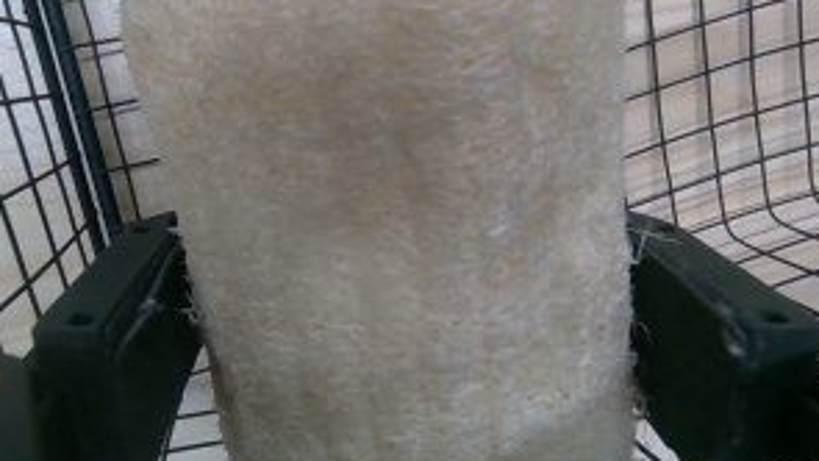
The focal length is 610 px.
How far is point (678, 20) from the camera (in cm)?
14.8
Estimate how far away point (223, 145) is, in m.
0.064
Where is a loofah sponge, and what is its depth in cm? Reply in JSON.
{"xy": [373, 31], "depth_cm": 5.2}
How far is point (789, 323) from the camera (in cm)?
6.3
